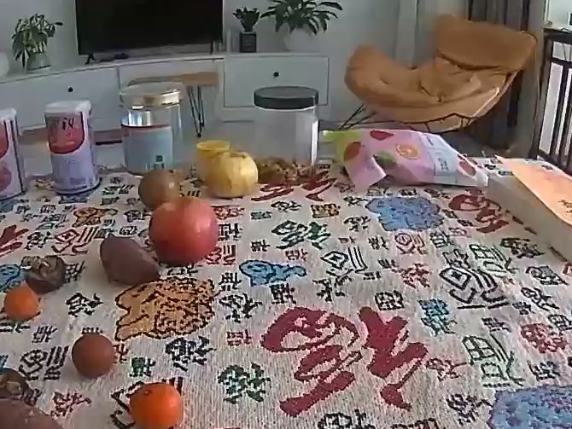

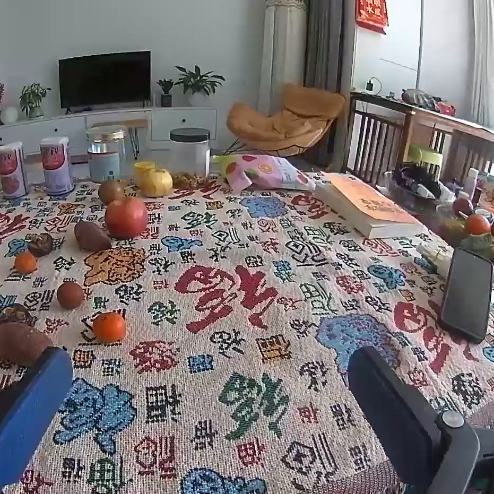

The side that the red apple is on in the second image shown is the left.
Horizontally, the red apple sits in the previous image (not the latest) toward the left.
